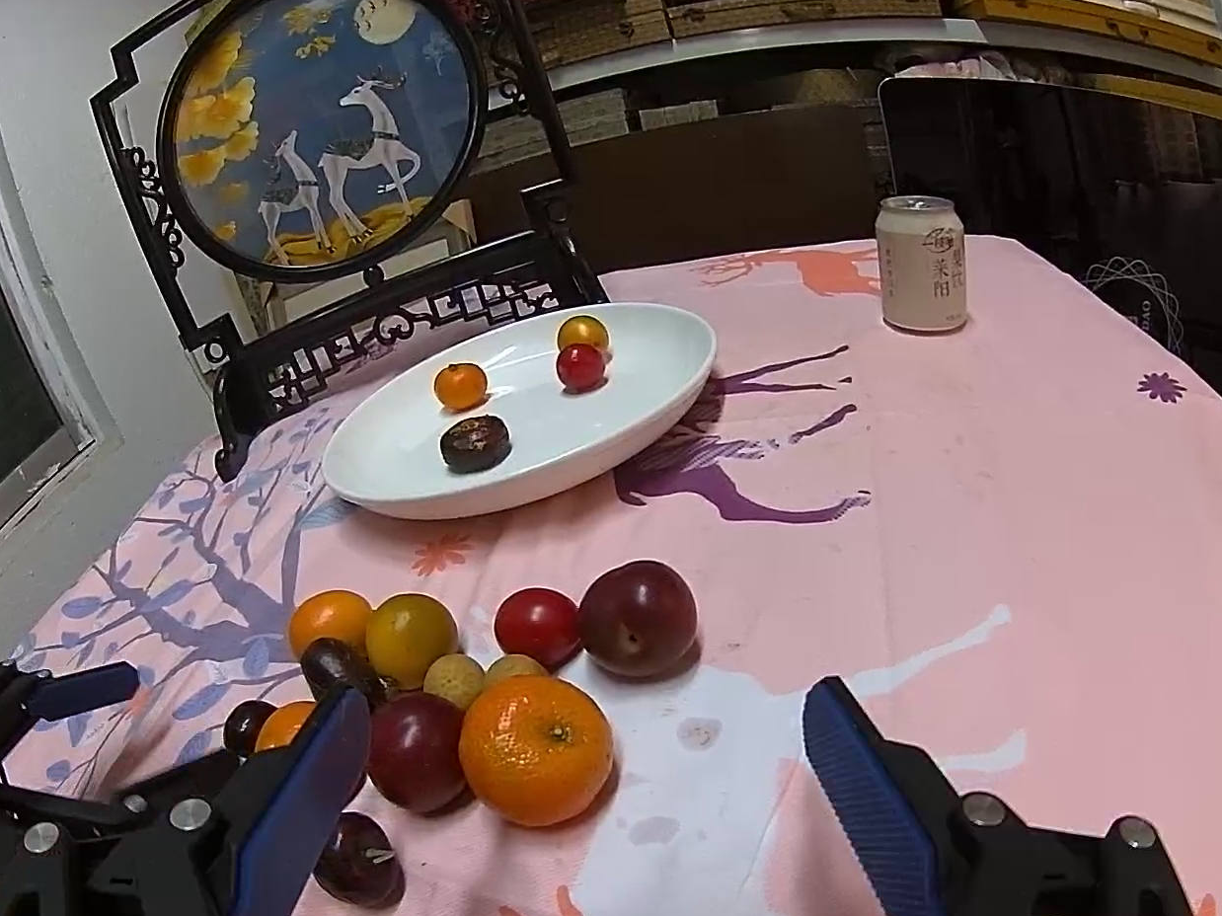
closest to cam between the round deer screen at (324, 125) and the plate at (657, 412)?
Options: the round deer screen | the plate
the plate
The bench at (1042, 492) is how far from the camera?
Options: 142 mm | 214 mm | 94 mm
214 mm
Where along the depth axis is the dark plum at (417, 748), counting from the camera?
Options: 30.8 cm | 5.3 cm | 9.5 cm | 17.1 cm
17.1 cm
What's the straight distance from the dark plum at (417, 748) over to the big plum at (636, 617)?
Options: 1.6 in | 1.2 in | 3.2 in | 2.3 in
3.2 in
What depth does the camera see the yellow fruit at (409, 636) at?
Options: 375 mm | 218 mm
218 mm
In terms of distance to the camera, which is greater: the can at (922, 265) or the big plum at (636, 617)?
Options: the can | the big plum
the can
